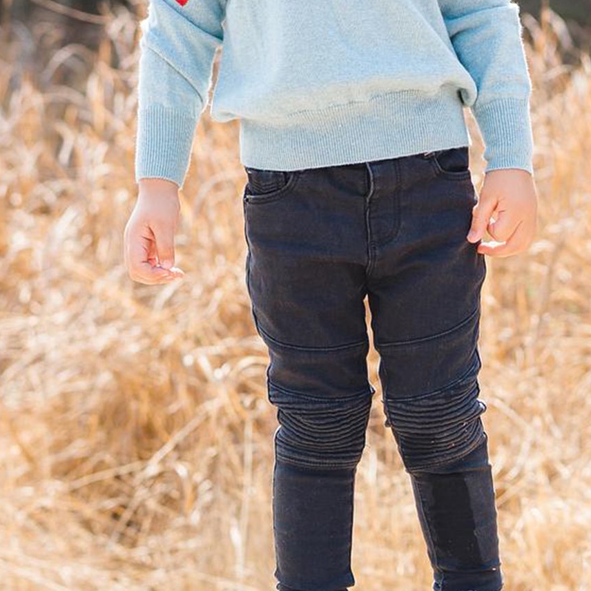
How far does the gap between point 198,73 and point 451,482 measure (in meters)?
0.62

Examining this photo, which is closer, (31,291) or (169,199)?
(169,199)

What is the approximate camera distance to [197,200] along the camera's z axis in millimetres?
3654

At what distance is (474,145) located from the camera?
3.63 m

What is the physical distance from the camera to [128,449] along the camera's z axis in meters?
3.69

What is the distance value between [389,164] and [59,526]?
1790 mm

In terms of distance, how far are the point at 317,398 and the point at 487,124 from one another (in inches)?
16.0

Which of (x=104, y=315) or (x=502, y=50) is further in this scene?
(x=104, y=315)

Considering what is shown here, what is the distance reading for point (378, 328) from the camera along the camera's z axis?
2.05 m

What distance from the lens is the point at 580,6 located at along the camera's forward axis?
26.1 ft

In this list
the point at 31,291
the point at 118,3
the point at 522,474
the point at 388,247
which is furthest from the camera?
the point at 118,3

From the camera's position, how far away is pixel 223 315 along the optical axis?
11.9 feet

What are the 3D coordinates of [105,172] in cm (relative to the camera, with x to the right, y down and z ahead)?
(-45, -29, 387)

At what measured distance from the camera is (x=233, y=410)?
3.44 meters

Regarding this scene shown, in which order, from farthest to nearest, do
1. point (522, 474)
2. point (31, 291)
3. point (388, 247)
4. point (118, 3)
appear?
point (118, 3) > point (31, 291) > point (522, 474) > point (388, 247)

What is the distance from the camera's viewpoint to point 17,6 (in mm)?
8604

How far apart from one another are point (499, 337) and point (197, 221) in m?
0.72

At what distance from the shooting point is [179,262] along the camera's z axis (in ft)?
11.9

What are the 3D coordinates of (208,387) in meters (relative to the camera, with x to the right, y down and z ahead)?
(-0.19, 0.20, 3.61)

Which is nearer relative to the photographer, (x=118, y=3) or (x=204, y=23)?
(x=204, y=23)

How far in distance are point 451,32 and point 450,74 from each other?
0.35ft

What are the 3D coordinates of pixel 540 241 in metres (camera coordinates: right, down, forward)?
(0.55, -0.12, 3.65)

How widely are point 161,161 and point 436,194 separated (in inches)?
14.0
